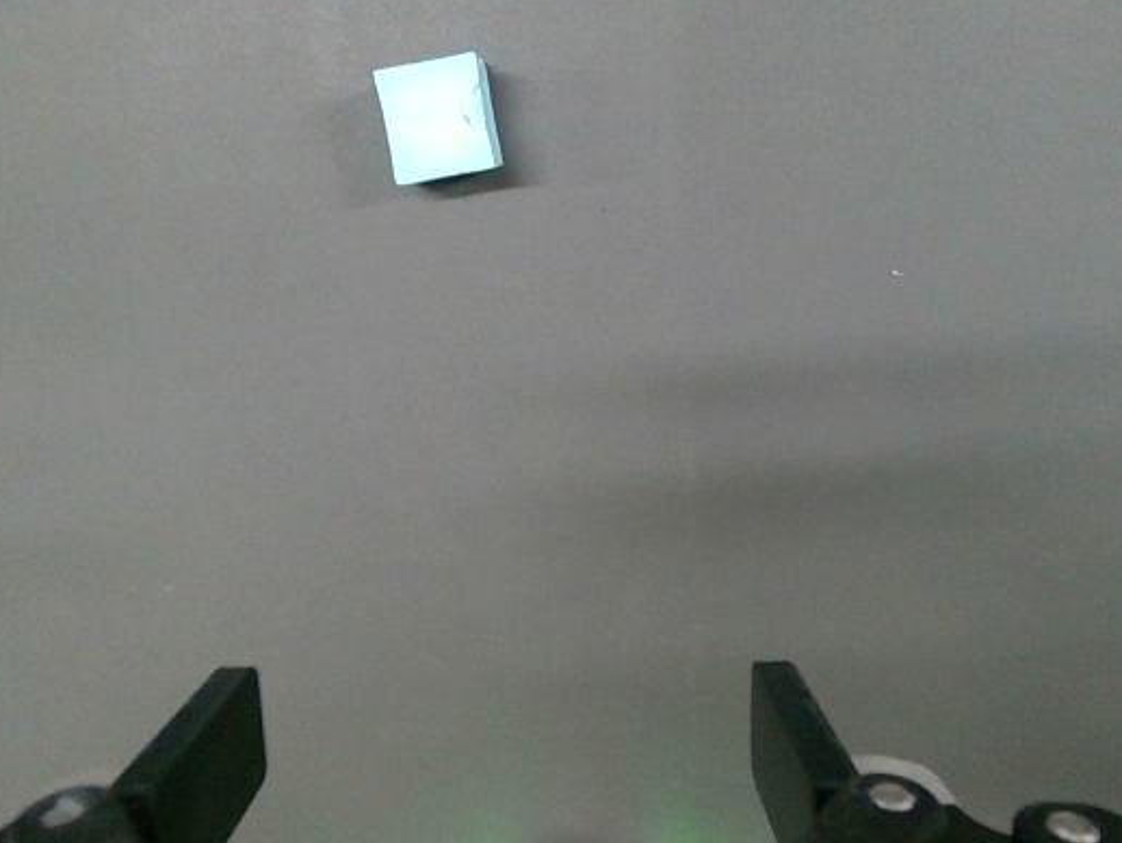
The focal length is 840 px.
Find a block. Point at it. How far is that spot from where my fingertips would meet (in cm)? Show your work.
Where the fingertips would meet: pixel (510, 719), depth ≈ 16.4 cm
Block: pixel (438, 109), depth ≈ 46.6 cm
Forward = object depth - fingertip depth = 46.6 - 16.4 = 30.2 cm
Right of the fingertips ≈ -5.9 cm
Down from the fingertips ≈ -22.5 cm
Distance = √(forward² + right² + down²) = √(30.2² + (-5.9)² + (-22.5)²) = 38.1 cm
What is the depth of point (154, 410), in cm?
57.1
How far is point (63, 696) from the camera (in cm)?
63.5
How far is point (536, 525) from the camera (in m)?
0.591
